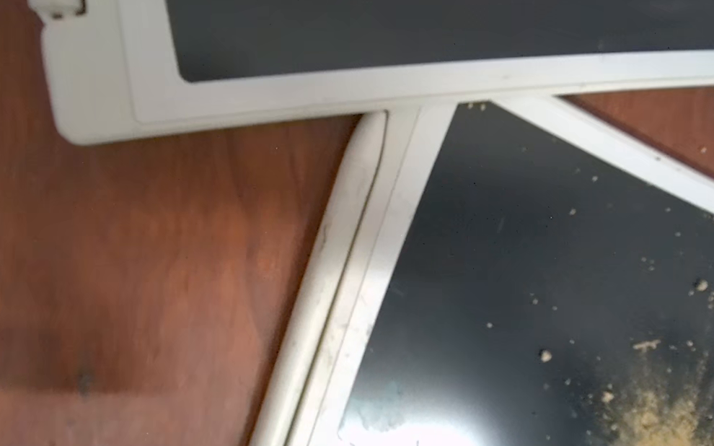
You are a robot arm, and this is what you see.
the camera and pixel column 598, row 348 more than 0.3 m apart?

No

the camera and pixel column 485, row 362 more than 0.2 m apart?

No

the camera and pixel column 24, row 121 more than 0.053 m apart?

Yes

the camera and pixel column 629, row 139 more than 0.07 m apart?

Yes

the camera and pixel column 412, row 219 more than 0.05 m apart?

Yes

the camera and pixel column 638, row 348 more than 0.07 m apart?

Yes

